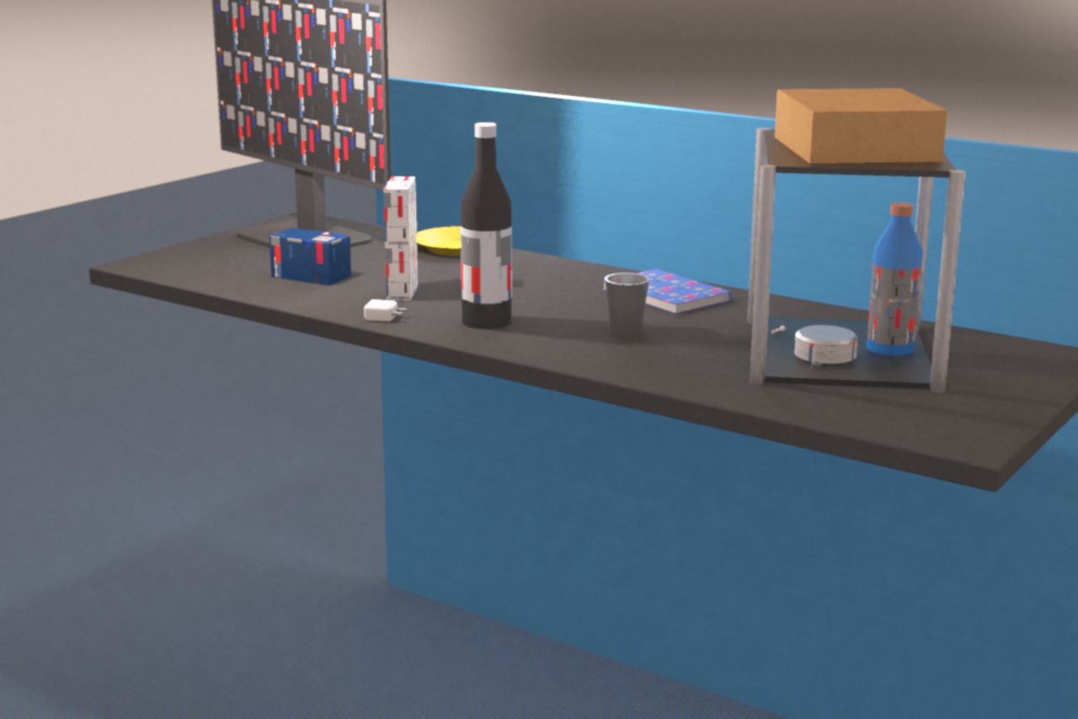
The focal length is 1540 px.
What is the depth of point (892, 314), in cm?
215.2
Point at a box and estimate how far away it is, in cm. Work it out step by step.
Location: (310, 256)
Edges: (269, 251), (350, 261)
Apparent size = sqrt((350 - 269)**2 + (261 - 251)**2) = 82 px
True size ~ 13.6 cm
Distance = focal length * true size / apparent size = 1540 * 13.6 / 82 = 255.4 cm
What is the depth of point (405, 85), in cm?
313.0
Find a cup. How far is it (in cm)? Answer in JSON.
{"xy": [627, 301], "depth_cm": 226.4}
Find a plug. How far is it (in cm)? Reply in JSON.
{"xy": [381, 311], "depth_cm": 233.4}
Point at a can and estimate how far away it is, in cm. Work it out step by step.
Location: (826, 344)
Edges: (795, 345), (856, 345)
Apparent size = 856 - 795 = 61 px
True size ~ 8.3 cm
Distance = focal length * true size / apparent size = 1540 * 8.3 / 61 = 209.5 cm
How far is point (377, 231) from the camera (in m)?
2.895
